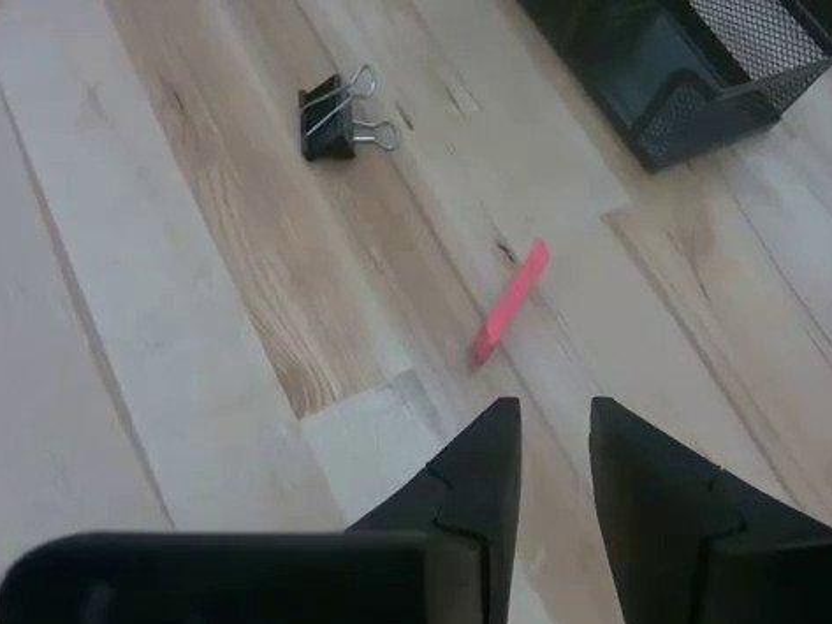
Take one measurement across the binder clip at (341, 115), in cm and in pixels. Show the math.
Real size ≈ 3.4 cm
Edge pixels: (330, 77), (354, 155)
Size in the image = √((354 − 330)² + (155 − 77)²) = 82 px
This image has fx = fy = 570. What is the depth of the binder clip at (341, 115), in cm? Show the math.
Distance = focal length × real size ÷ size in the image = 570 × 3.4 ÷ 82 = 23.6 cm
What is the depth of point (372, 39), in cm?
26.6
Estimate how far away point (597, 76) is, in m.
0.289
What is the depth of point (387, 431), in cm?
19.6
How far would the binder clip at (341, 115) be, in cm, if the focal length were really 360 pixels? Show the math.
Distance = focal length × real size ÷ size in the image = 360 × 3.4 ÷ 82 = 14.9 cm
